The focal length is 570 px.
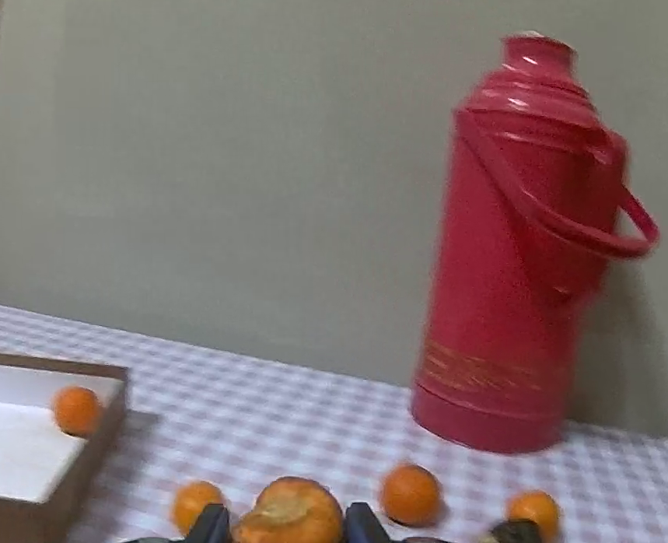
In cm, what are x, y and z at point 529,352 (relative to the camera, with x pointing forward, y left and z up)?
(46.6, -16.5, -6.3)

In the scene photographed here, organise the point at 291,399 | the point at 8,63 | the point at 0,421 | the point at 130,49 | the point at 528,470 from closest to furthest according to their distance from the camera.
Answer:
1. the point at 0,421
2. the point at 528,470
3. the point at 291,399
4. the point at 130,49
5. the point at 8,63

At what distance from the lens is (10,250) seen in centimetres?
77.9

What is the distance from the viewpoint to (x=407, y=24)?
2.003ft

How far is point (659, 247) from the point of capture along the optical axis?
56.5cm

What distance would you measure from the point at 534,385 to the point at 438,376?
0.283ft

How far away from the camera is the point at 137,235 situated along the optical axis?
2.365ft

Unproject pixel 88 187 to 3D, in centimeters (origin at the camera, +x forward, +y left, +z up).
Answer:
(73.2, 32.7, 12.4)

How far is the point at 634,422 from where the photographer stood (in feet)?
1.921

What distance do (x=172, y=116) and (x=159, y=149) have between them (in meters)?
0.046

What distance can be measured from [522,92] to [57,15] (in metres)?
0.648

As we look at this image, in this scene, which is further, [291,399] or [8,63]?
[8,63]

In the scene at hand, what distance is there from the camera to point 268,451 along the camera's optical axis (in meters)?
0.429

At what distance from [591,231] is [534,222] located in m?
0.045

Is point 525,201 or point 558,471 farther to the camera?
point 558,471

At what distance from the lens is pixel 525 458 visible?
0.469 metres

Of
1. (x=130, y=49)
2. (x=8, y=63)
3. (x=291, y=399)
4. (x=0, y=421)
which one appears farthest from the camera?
(x=8, y=63)

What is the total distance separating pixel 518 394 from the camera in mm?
471

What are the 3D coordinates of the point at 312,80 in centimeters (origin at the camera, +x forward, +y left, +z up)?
(64.4, 2.2, 22.1)

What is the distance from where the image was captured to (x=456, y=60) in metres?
0.602

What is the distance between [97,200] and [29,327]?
193 millimetres

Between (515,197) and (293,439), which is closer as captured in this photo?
(515,197)

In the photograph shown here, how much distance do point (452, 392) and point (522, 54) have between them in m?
0.312
